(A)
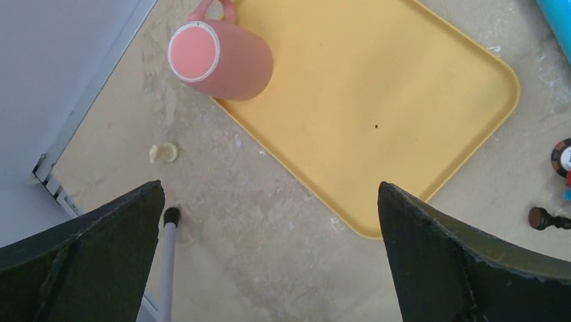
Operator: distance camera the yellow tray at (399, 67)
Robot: roughly 14.8 in
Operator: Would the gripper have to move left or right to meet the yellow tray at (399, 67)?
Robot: right
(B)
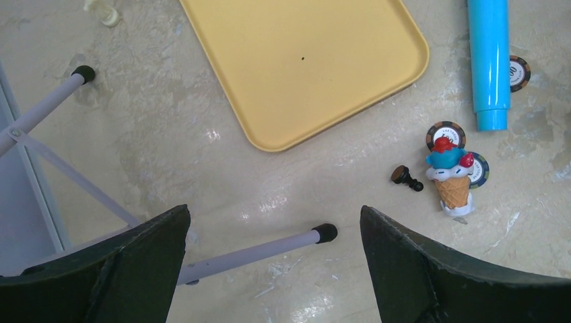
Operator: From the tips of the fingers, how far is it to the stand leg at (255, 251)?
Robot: roughly 4.5 in
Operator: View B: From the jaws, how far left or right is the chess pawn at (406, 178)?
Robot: right: 5.1 in
